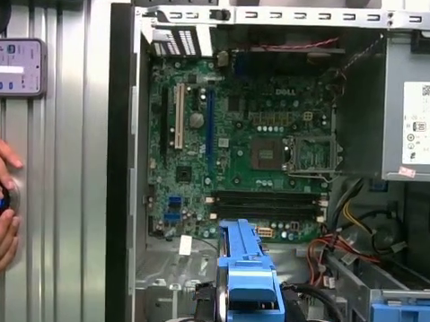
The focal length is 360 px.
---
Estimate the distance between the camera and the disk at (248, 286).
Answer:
~0.133 m
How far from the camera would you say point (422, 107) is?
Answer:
~0.331 m
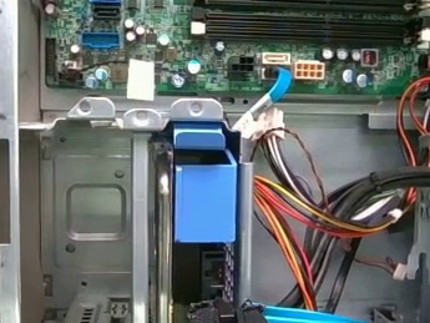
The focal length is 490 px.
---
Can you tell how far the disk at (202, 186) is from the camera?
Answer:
~0.164 m
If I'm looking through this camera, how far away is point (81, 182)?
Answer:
~0.309 m
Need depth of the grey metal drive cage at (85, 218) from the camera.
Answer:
~0.311 m
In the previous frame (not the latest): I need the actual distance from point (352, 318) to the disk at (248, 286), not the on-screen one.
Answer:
~0.297 m
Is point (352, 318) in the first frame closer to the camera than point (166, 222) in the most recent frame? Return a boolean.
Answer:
false
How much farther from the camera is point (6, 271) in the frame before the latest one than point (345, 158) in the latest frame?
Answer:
0.176 m
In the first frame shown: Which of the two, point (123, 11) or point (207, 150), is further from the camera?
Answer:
point (207, 150)
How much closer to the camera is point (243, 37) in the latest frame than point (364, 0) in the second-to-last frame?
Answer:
0.165 m
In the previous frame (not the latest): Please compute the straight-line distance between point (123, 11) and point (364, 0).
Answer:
~0.317 m
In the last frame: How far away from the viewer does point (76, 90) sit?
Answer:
~0.293 m
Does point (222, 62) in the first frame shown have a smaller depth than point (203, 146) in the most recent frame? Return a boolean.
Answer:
false
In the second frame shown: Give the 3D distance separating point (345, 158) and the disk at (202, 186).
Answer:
~0.189 m
